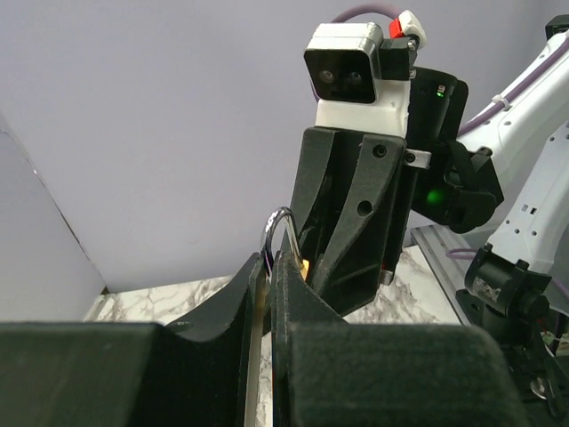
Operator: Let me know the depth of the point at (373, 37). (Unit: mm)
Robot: 184
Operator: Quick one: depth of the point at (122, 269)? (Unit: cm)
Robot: 83.9
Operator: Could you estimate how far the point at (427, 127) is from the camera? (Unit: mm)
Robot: 261
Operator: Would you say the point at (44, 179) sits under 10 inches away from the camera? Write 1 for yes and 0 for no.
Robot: 0
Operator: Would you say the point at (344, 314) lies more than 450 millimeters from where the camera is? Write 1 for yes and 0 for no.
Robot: 0
